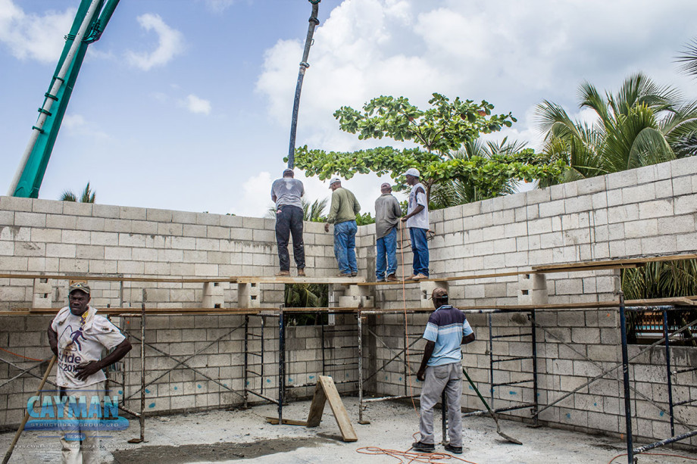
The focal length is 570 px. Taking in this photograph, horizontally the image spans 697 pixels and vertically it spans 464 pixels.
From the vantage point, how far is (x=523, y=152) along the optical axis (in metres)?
13.6

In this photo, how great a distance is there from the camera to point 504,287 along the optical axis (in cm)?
823

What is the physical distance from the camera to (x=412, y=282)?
8.93 meters

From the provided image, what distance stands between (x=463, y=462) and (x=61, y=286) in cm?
569

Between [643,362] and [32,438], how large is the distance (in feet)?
23.8

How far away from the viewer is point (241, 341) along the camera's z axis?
9438 millimetres

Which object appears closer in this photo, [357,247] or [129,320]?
[129,320]

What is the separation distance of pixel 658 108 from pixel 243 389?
11459 mm

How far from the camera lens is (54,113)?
1227cm

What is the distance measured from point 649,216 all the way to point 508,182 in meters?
7.79

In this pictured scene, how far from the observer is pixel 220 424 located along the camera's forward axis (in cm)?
804

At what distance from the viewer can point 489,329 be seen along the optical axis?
7469 millimetres

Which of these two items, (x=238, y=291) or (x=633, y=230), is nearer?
(x=633, y=230)

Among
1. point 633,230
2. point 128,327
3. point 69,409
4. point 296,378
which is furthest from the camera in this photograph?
point 296,378

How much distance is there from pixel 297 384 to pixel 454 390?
427 cm

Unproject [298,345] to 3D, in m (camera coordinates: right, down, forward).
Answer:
(-0.88, 1.98, 10.02)

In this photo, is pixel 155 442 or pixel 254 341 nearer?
pixel 155 442

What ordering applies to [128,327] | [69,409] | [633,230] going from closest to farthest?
1. [69,409]
2. [633,230]
3. [128,327]

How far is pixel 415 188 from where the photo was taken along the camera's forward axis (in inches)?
343

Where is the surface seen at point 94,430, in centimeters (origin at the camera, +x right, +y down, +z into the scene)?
(-202, 158, 458)

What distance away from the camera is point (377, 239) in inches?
374

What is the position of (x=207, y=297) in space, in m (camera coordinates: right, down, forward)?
(-2.15, 1.00, 8.80)

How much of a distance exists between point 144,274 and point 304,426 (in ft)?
11.0
